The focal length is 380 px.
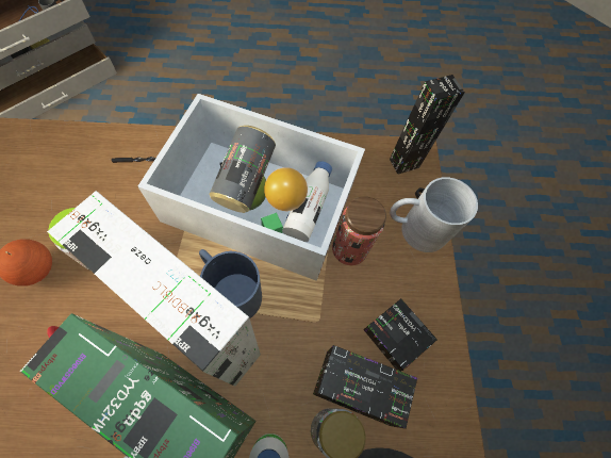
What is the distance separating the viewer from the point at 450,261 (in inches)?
26.95

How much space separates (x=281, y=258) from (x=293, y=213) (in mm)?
76

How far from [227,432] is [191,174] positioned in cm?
52.1

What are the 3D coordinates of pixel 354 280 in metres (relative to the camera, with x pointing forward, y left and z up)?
(0.656, -0.085, -0.089)

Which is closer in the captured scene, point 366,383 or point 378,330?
point 366,383

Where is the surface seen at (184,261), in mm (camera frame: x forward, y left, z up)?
(647, 208, -56)

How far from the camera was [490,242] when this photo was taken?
1.770 metres

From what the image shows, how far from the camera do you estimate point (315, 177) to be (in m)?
0.627

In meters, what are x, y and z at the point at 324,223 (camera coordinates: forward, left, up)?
(0.694, -0.033, 0.010)

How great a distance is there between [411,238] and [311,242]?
0.176 metres

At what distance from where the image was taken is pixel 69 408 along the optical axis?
11.31 inches

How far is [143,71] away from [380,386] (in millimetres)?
2127

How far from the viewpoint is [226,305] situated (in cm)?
34.3

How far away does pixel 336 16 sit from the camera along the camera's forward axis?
2354mm

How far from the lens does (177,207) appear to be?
1.912ft

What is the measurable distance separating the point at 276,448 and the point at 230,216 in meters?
0.312

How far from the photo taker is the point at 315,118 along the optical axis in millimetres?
2008

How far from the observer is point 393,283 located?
0.659 meters

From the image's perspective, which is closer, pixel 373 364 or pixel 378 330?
pixel 373 364

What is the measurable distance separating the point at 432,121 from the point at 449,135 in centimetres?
152.7
